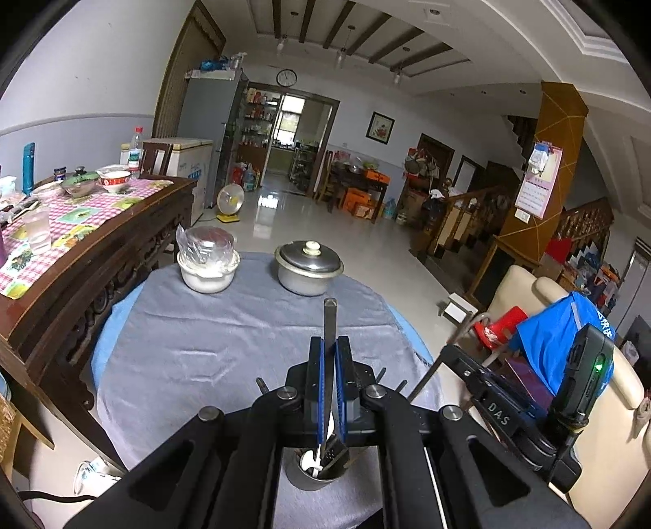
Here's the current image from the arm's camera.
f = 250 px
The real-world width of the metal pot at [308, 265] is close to 0.203 m.
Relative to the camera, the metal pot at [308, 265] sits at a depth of 0.731 m.
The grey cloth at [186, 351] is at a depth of 0.465 m.
